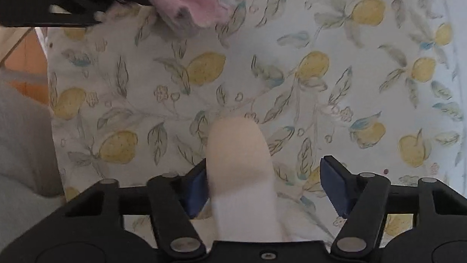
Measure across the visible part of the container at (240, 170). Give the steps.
Real span ≈ 2.8 cm
Edges: (209, 188), (274, 175)
Span in pixels = √((274 − 209)² + (188 − 175)²) = 66 px
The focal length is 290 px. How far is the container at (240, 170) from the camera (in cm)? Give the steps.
Distance = focal length × real span / span in pixels = 290 × 2.8 / 66 = 12.3 cm
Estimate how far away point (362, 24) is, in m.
0.286
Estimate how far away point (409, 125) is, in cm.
28.9
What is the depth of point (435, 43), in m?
0.299
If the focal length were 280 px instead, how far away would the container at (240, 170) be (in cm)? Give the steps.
Distance = focal length × real span / span in pixels = 280 × 2.8 / 66 = 11.9 cm
